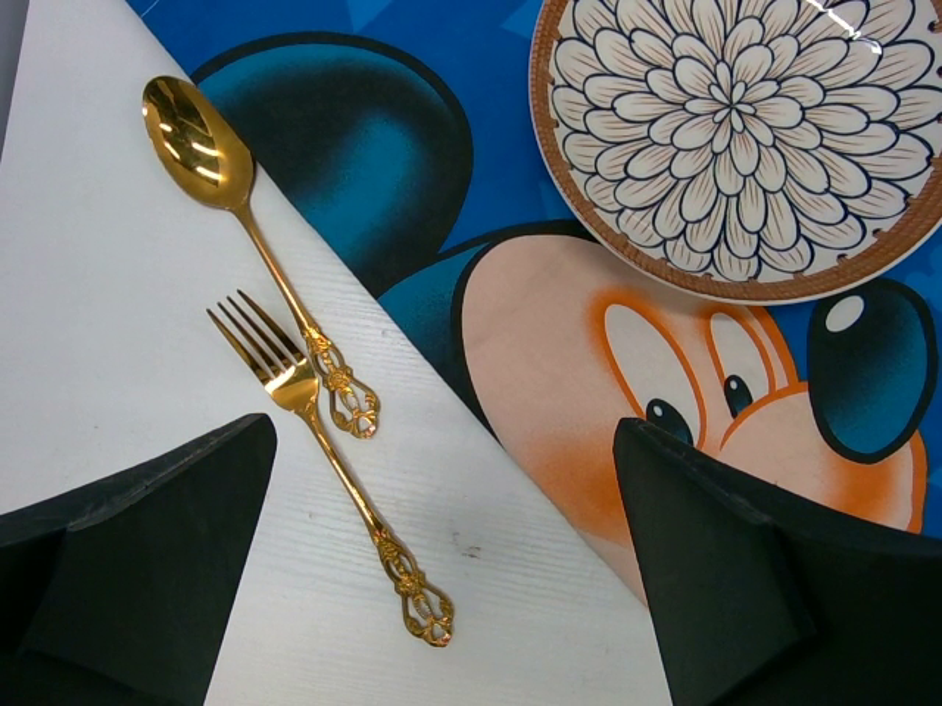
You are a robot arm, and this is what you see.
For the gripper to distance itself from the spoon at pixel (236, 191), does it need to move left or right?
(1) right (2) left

1

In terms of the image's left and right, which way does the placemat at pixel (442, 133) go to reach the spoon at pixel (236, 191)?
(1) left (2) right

1

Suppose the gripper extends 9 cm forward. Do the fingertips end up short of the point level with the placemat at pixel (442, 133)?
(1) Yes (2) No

1

